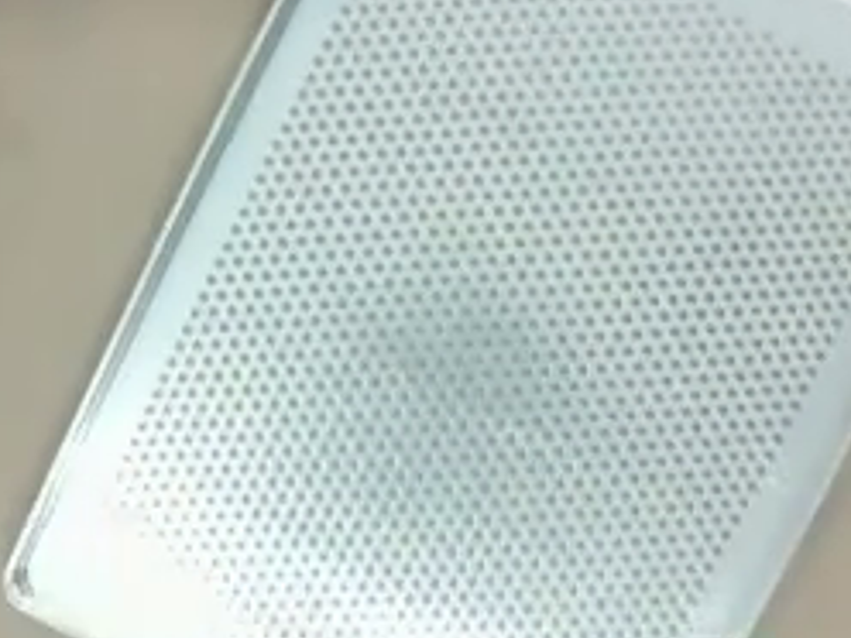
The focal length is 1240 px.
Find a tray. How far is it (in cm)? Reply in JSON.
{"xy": [564, 221], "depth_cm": 52.6}
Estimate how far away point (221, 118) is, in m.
0.52
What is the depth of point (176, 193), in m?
0.54
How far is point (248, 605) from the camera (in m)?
0.55
